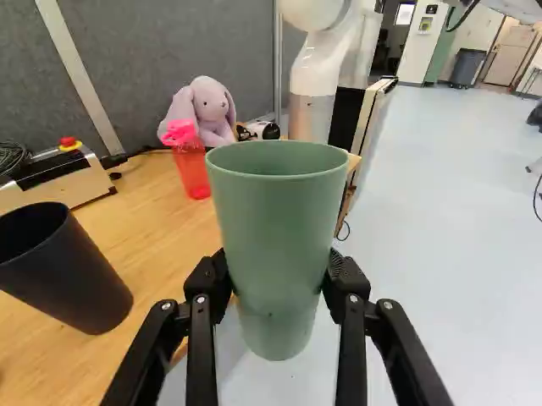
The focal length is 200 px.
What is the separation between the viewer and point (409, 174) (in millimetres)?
1878

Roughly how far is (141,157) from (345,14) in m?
0.65

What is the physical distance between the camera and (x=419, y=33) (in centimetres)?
473.4

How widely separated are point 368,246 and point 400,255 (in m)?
0.18

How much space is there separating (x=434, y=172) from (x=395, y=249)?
4.023 feet

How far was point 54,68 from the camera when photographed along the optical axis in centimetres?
45.8

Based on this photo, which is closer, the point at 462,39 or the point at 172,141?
the point at 172,141

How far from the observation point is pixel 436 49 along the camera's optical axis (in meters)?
4.91

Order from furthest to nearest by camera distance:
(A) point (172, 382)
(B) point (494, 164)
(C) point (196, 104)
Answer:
(B) point (494, 164) → (A) point (172, 382) → (C) point (196, 104)

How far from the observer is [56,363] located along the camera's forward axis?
240 mm

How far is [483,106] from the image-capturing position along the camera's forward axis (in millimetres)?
3894

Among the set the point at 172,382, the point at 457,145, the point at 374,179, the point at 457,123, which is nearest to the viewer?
the point at 172,382

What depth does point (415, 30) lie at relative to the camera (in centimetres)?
473.8

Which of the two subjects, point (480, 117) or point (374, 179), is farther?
point (480, 117)

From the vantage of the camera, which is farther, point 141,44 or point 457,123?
point 457,123

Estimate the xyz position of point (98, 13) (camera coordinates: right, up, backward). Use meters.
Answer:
(-0.448, 0.496, -0.477)

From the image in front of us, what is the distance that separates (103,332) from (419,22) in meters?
7.30

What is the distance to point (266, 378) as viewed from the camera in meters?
0.71

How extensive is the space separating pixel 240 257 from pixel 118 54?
2.504 ft

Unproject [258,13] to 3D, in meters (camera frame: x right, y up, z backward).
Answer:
(-0.082, 0.834, -0.834)

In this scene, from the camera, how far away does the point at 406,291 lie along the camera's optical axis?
998 mm

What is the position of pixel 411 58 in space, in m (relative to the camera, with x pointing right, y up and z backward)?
(3.406, 3.925, -5.095)

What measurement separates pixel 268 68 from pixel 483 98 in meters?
6.14
